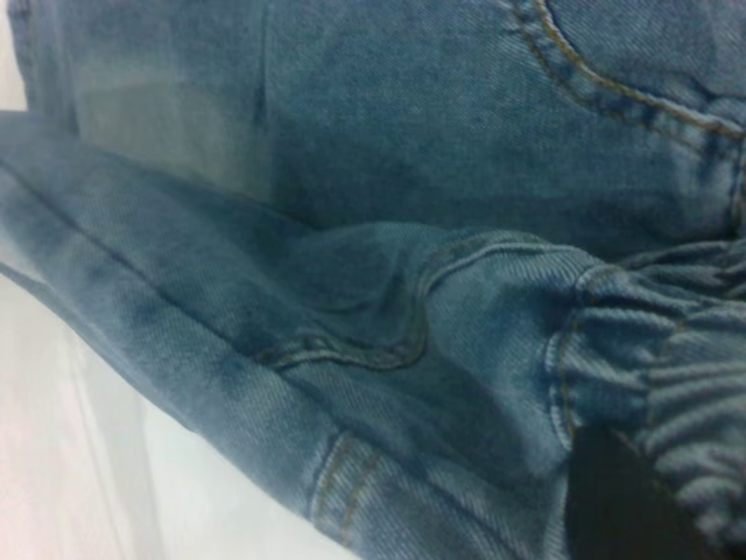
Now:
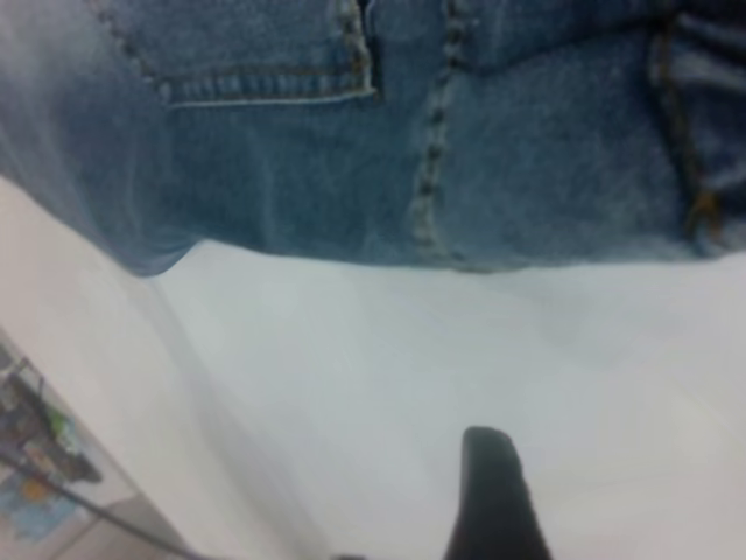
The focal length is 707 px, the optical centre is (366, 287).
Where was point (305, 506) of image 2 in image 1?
out of view
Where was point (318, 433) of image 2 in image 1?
out of view
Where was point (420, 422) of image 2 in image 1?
out of view
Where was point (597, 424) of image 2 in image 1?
out of view
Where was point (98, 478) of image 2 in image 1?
out of view
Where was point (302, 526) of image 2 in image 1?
out of view
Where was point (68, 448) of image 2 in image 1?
out of view
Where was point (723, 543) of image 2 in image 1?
out of view
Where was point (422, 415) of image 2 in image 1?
out of view
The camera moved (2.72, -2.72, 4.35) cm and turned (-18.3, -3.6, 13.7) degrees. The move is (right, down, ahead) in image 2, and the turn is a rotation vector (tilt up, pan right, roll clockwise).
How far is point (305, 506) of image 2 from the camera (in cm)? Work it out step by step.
In image 1: out of view, so can't triangulate
Depth ~ 46.3 cm
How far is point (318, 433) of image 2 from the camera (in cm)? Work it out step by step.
In image 1: out of view, so can't triangulate
Depth ~ 37.7 cm
